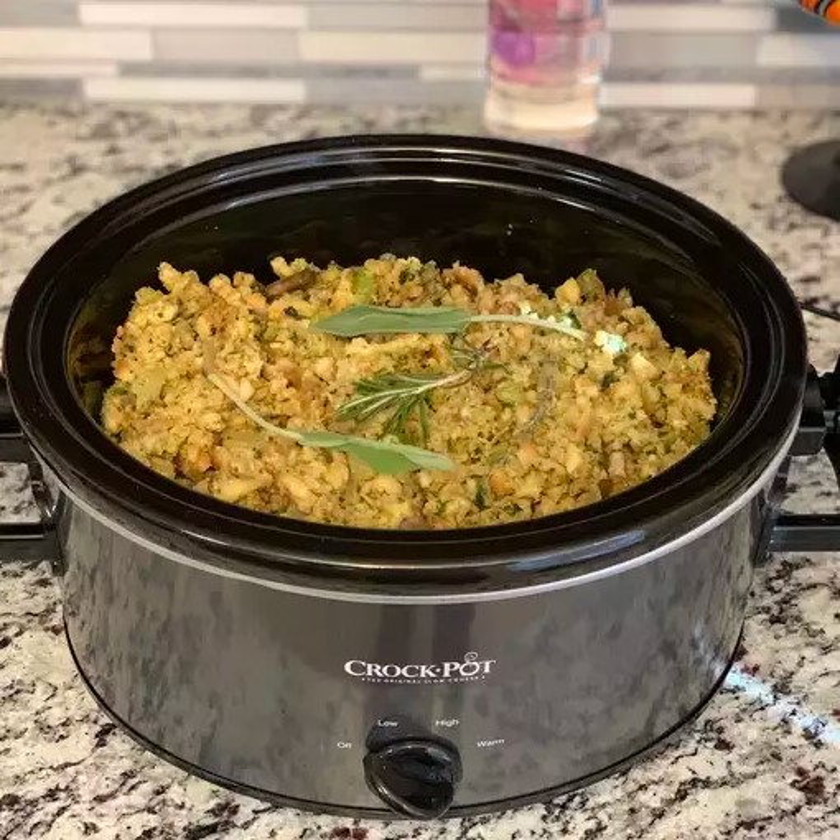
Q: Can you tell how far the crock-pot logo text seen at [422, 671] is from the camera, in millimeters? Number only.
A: 850
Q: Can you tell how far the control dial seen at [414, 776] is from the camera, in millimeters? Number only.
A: 880
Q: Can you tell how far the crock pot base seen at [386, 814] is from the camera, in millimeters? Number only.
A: 909
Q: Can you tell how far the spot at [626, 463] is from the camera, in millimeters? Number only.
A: 955
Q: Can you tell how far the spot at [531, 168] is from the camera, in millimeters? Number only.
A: 1044
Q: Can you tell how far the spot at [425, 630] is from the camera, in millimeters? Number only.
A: 836
